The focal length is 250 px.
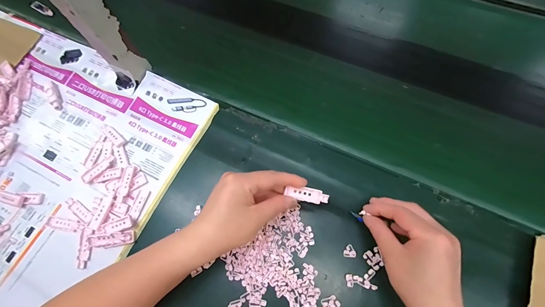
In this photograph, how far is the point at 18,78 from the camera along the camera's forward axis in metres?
0.446

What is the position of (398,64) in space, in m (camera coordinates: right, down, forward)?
(0.579, -0.408, 1.162)

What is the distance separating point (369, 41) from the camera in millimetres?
1091

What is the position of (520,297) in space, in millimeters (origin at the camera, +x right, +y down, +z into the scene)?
(292, 169, 298)

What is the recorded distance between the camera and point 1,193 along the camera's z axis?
0.378 meters

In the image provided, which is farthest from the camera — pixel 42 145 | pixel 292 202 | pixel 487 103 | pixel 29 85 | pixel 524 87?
pixel 487 103

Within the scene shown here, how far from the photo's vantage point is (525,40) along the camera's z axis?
2.733 feet

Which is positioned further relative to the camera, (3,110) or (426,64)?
(426,64)

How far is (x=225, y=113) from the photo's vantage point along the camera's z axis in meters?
0.407

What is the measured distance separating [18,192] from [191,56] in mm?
336

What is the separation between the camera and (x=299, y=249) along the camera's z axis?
1.084 ft

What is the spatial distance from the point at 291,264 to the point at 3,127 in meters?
0.518

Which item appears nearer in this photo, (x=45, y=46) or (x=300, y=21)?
(x=45, y=46)

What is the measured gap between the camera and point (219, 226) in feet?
0.814

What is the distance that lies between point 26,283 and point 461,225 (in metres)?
0.596

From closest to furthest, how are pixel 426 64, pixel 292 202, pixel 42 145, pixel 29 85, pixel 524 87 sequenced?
pixel 292 202, pixel 42 145, pixel 29 85, pixel 524 87, pixel 426 64

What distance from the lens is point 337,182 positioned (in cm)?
36.9

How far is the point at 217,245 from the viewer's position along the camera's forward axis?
25.2cm

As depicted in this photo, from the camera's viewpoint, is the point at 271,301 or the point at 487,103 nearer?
the point at 271,301

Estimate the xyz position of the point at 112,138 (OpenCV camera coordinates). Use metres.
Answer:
(-0.248, -0.024, 0.391)

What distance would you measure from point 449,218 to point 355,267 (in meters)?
0.146

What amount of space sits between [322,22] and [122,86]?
86.9 cm

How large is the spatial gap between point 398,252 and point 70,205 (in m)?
0.434
